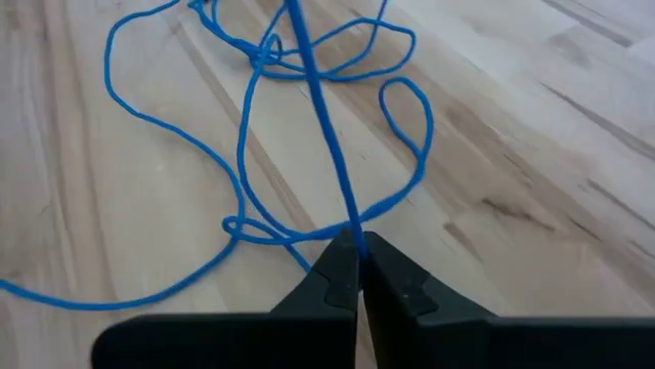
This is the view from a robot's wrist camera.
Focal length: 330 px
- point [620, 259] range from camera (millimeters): 130
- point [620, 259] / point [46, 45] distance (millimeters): 305
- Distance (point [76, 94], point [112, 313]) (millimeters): 119
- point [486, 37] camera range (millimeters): 199
